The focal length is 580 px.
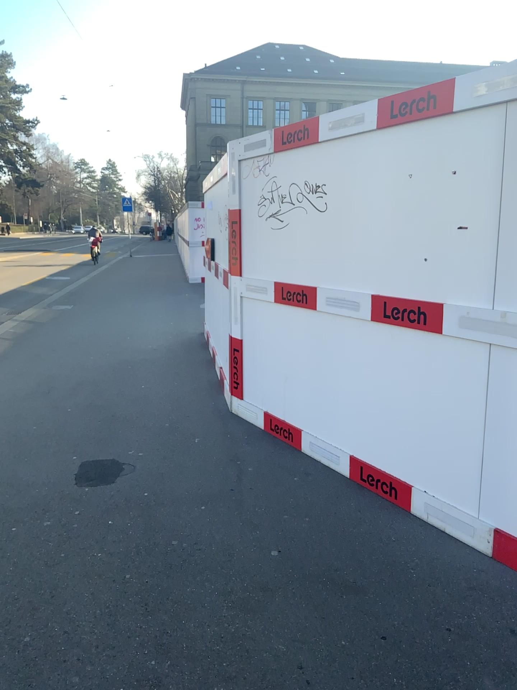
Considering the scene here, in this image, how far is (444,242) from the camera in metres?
2.69

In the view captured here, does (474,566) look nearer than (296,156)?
Yes

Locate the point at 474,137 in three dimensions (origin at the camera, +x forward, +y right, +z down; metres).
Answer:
(2.48, 0.93, -0.86)

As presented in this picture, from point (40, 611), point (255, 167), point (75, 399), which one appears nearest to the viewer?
point (40, 611)

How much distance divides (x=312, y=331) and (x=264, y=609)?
5.95ft

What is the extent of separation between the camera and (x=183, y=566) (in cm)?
258

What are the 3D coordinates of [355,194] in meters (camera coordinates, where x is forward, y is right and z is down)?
(3.18, 0.54, -0.79)

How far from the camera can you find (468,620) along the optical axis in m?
2.21

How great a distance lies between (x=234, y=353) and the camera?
4.58 metres

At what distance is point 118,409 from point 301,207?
2.19 metres

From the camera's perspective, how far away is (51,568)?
2.54 metres

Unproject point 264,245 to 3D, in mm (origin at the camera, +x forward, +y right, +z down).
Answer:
(4055, 46, -647)

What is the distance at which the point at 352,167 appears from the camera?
125 inches

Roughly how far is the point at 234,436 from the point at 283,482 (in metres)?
0.81

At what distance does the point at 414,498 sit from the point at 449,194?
5.11 ft

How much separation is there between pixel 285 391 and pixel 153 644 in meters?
2.16

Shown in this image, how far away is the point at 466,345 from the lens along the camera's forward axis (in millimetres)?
2662

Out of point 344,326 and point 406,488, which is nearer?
point 406,488

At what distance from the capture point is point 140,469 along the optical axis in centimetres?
361

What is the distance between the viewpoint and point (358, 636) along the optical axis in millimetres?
2129

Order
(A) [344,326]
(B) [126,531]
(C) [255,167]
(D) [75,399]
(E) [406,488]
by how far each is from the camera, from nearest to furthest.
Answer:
(B) [126,531] < (E) [406,488] < (A) [344,326] < (C) [255,167] < (D) [75,399]

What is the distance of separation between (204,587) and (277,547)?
0.44 m

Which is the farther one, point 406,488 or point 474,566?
point 406,488
